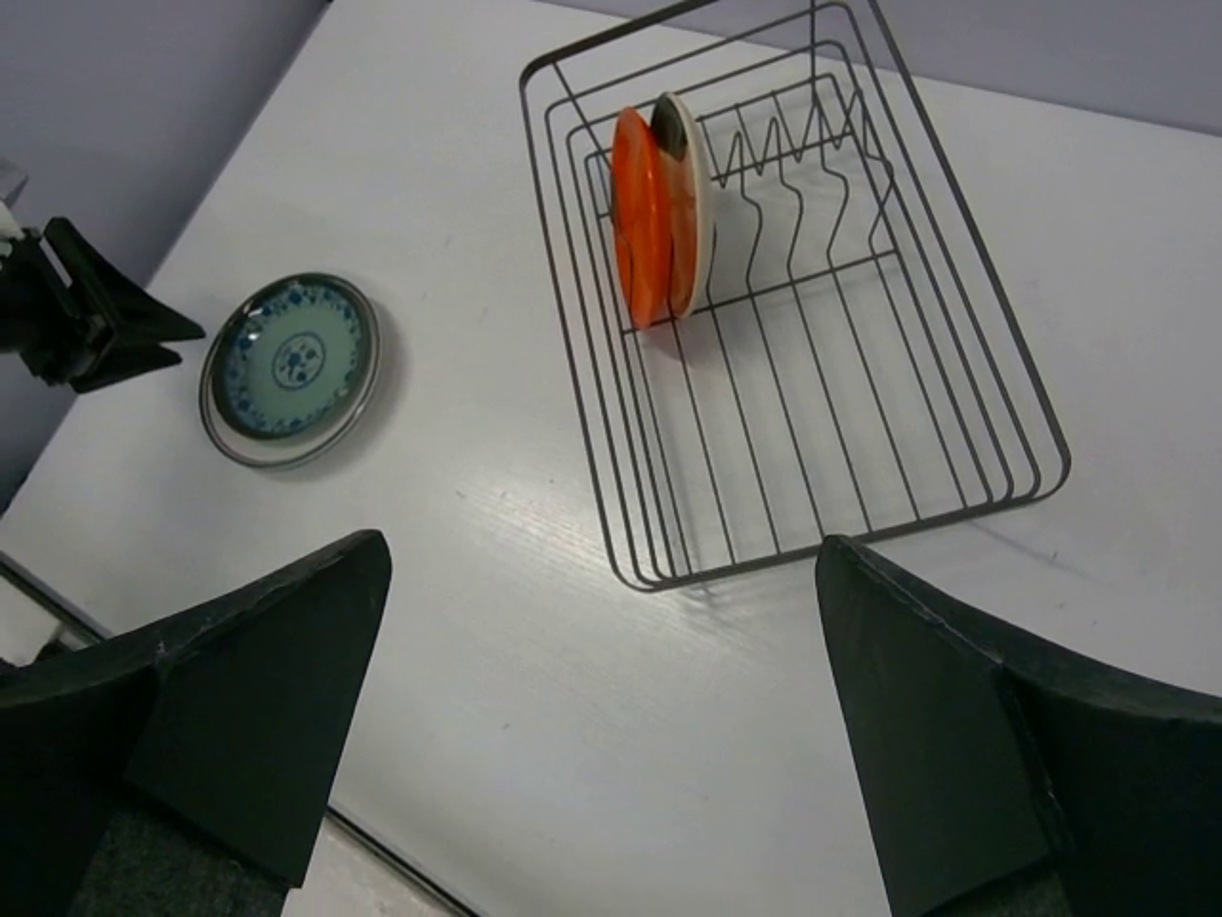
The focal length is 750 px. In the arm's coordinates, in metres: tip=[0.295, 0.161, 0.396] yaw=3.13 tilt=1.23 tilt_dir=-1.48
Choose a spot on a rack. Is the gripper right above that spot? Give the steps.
Rack: pixel (858, 520)
Spot straight below the gripper: (770, 670)
Error right in the picture ≈ 0.064 m
Error up in the picture ≈ 0.096 m
Picture right, in the arm's axes = (cos(yaw), sin(yaw)) = (cos(3.13), sin(3.13)) = (-1.000, 0.012)
Picture up, in the arm's axes = (-sin(yaw), cos(yaw)) = (-0.012, -1.000)
Move = error right * picture right + error up * picture up = 0.064 * (-1.000, 0.012) + 0.096 * (-0.012, -1.000) = (-0.065, -0.095) m
New position = tip + move = (0.295, 0.161) + (-0.065, -0.095) = (0.230, 0.066) m
Distance to move = sqrt((-0.065)^2 + (-0.095)^2) = 0.115 m
Lined up (within 0.02 m)? 0.115 >= 0.02, so no
